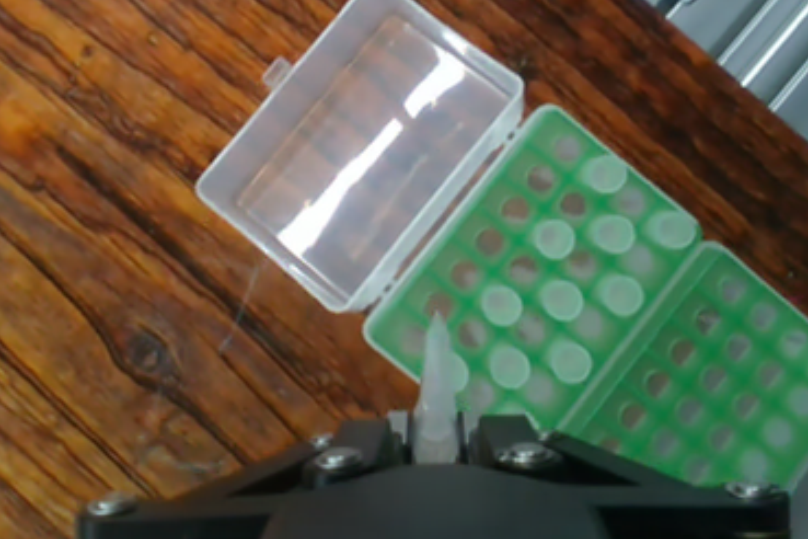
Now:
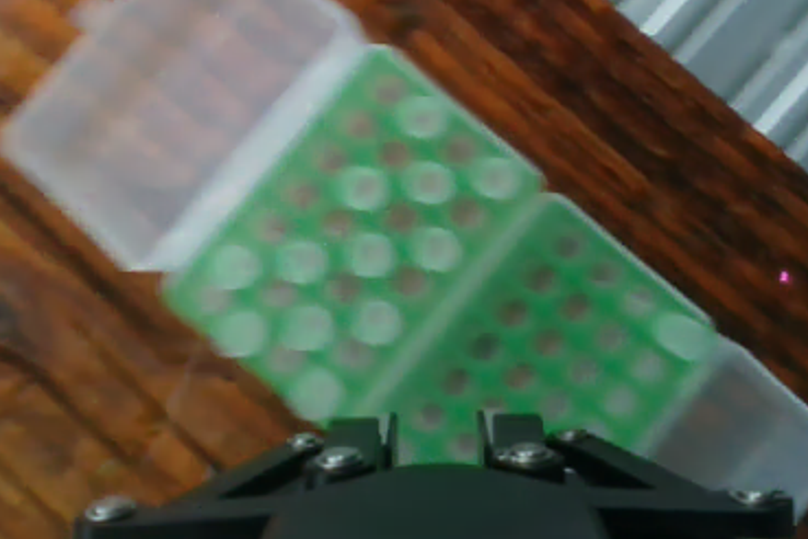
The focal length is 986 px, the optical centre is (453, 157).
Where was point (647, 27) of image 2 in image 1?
[744, 79]
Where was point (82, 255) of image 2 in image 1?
[222, 294]
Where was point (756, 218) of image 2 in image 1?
out of view
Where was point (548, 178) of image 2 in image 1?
hidden
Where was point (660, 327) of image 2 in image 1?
out of view
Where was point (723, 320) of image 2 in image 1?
out of view
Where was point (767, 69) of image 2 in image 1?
out of view
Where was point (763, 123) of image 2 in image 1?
out of view
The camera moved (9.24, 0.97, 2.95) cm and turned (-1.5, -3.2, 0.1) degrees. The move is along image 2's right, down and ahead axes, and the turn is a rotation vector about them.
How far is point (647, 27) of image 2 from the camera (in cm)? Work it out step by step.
Match in image 1: (744, 79)
Lens distortion: small
With the camera's turn undone = (744, 79) rotated by (1.5, 3.2, -0.1) degrees = (806, 51)
Parallax in x = 806 - 647 = 159 px
Pixels from centre = 806 - 453 = 353 px
Depth = (focal length * move right - pixels from centre * move ahead) / parallax = (986 * 9.24 - 353 * 2.95) / 159 = (9110.64 - 1041.35) / 159 = 8069.29 / 159 = 50.8 cm
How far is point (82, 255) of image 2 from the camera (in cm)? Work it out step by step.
Match in image 1: (222, 294)
Lens distortion: small
With the camera's turn undone = (222, 294) rotated by (1.5, 3.2, -0.1) degrees = (280, 267)
Parallax in x = 280 - 82 = 198 px
Pixels from centre = 280 - 453 = -173 px
Depth = (focal length * move right - pixels from centre * move ahead) / parallax = (986 * 9.24 - (-173) * 2.95) / 198 = (9110.64 - (-510.35)) / 198 = 9620.99 / 198 = 48.6 cm
